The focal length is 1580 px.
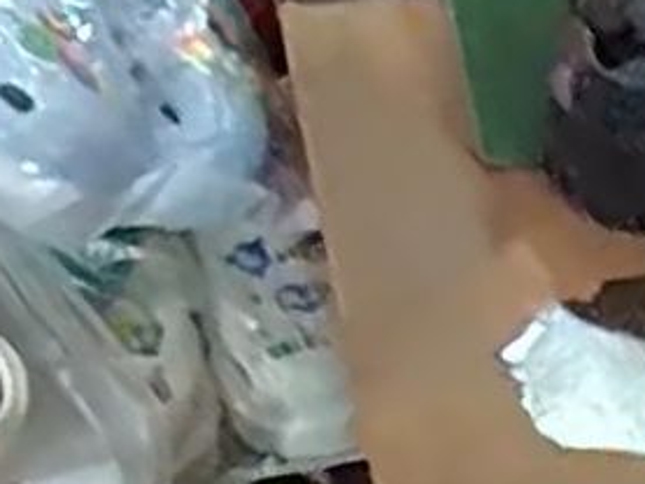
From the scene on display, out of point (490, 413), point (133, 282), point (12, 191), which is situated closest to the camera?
point (490, 413)

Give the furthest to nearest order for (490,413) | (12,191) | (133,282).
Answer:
1. (133,282)
2. (12,191)
3. (490,413)

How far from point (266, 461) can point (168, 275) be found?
124 mm

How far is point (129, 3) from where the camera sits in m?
0.89

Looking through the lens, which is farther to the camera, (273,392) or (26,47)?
(273,392)

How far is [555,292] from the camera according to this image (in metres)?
0.71

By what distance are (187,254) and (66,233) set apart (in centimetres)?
9.9

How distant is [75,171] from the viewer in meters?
0.78

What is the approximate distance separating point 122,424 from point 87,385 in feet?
0.09

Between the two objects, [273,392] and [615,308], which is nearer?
[615,308]

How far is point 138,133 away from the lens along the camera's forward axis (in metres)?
0.83

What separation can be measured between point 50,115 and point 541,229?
0.26 metres

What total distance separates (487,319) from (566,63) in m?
0.12

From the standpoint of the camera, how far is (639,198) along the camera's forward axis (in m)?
0.73

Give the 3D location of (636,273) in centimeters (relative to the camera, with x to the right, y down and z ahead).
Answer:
(14.4, 1.5, 72.3)

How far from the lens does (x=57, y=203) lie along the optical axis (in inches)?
30.93

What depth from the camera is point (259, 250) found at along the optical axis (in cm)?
95.1

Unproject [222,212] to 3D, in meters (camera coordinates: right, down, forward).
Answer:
(-0.057, -0.016, 0.900)

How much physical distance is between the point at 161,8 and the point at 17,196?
175 mm

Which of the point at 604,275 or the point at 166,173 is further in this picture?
the point at 166,173

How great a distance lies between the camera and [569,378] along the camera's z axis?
0.69 metres

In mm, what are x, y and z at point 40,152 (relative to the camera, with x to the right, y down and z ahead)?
(-138, -43, 778)

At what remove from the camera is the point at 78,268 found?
863 millimetres
